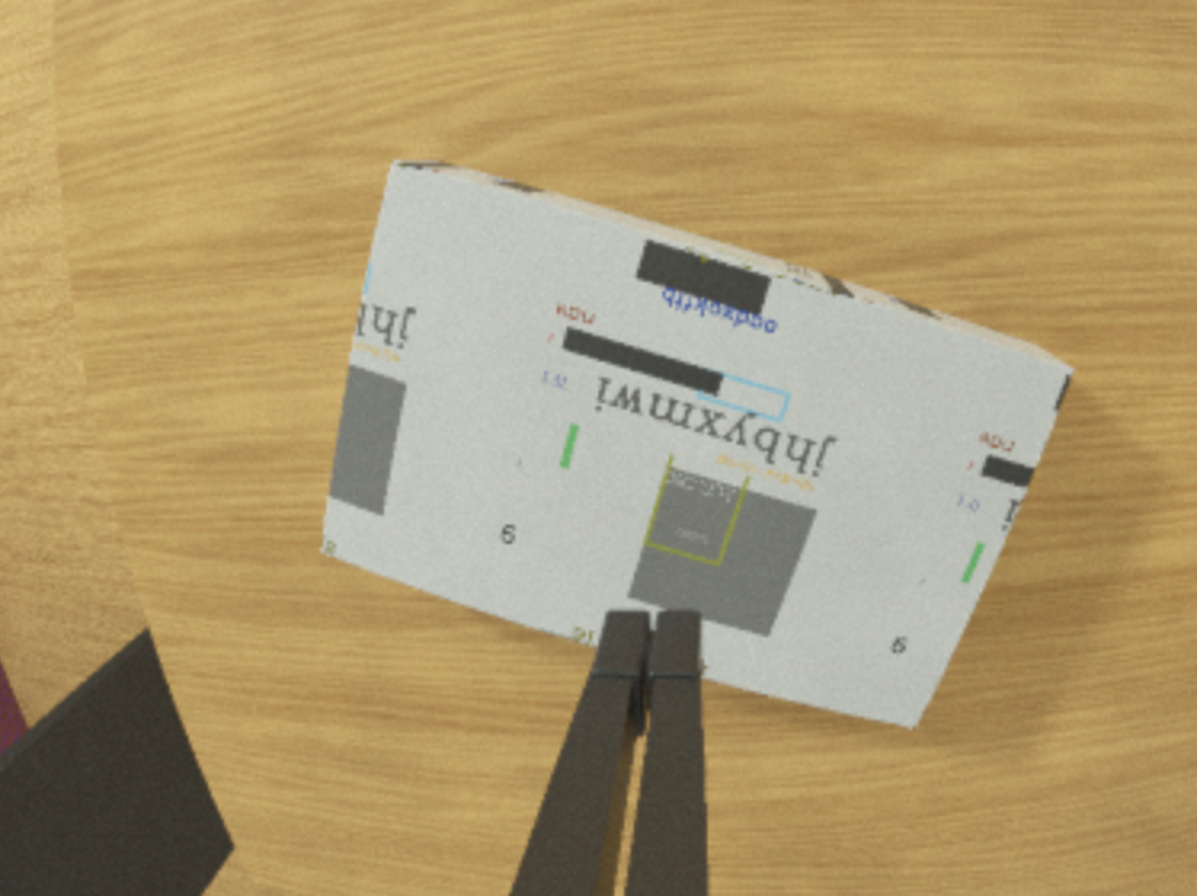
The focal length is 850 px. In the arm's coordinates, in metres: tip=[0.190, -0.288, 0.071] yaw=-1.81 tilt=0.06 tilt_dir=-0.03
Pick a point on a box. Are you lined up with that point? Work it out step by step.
Box: at (676, 440)
Spot straight below the gripper: (683, 492)
Error right in the image ≈ -0.001 m
Error up in the image ≈ 0.017 m
Image right, in the arm's axes = (cos(yaw), sin(yaw)) = (cos(-1.81), sin(-1.81)) = (-0.237, -0.972)
Image up, in the arm's axes = (-sin(yaw), cos(yaw)) = (0.972, -0.237)
Move = error right × image right + error up × image up = -0.001 × (-0.237, -0.972) + 0.017 × (0.972, -0.237) = (0.017, -0.003) m
Goal = tip + move = (0.190, -0.288) + (0.017, -0.003) = (0.207, -0.291) m
Length of the move = √(0.017² + (-0.003)²) = 0.017 m
Lined up (within 0.02 m)? 0.017 < 0.02, so yes
